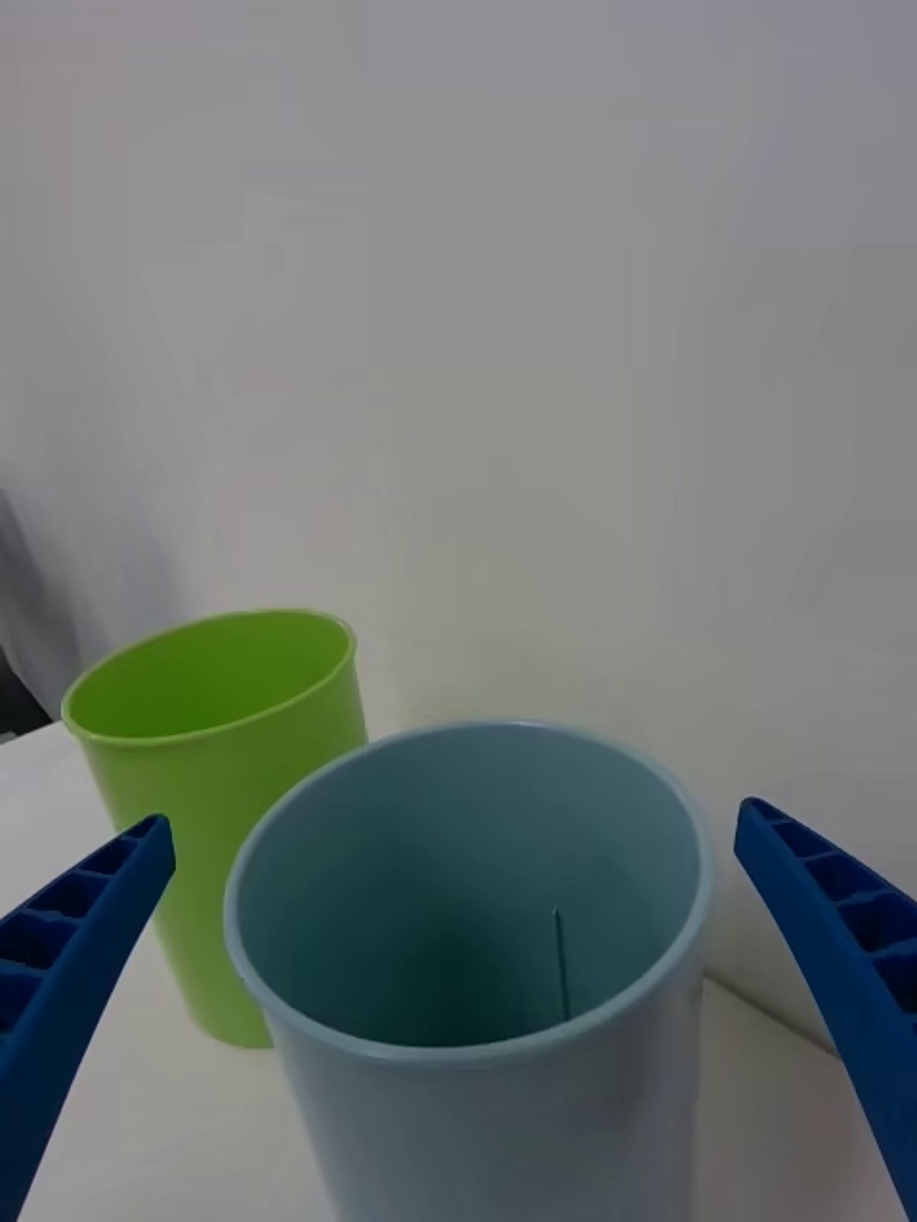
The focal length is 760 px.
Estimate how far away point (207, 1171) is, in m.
0.385
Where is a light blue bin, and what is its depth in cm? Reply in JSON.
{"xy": [478, 1106], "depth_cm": 19.5}
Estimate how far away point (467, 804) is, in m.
0.341
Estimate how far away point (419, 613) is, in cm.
55.9
